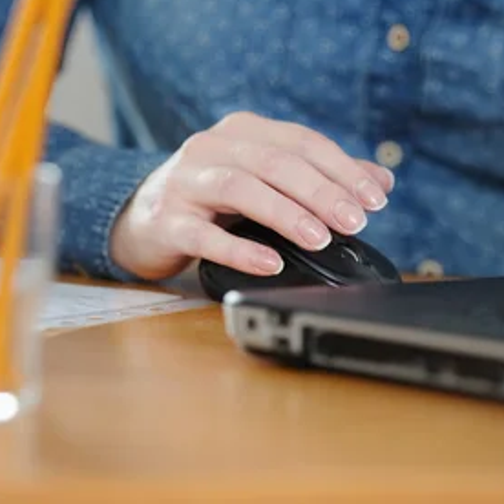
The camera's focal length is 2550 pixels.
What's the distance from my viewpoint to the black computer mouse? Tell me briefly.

It's roughly 117.6 centimeters from the lens.

